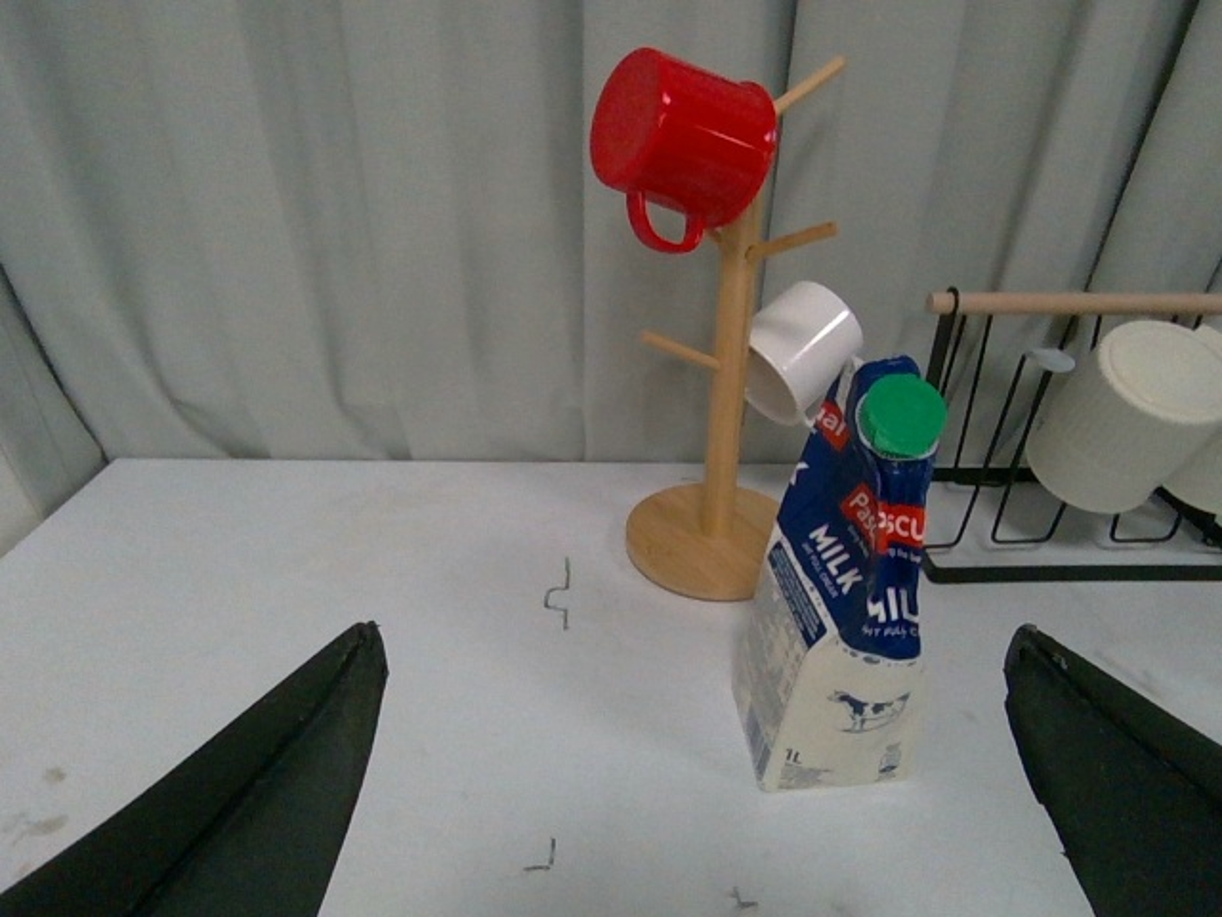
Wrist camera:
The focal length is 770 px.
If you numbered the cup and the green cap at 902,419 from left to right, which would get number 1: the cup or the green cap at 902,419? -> The cup.
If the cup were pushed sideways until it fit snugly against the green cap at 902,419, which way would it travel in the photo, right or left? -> Right.
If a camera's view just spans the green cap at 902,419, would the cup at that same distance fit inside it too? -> No.
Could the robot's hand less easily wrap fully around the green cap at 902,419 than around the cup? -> No.
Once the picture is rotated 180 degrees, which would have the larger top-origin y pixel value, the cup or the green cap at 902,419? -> The cup.
